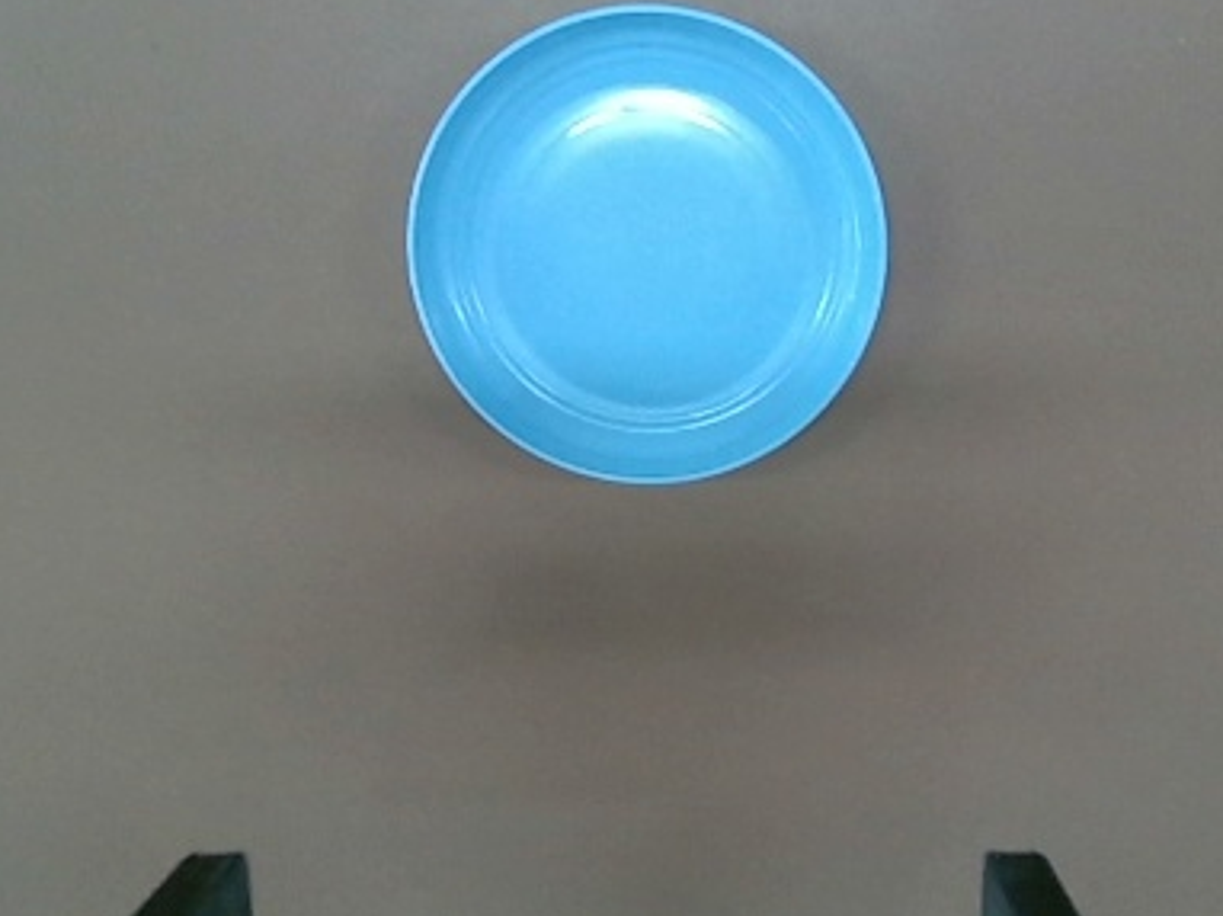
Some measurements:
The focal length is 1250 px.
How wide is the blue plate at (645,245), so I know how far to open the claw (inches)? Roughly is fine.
8 in
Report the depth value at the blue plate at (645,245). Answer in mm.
531 mm
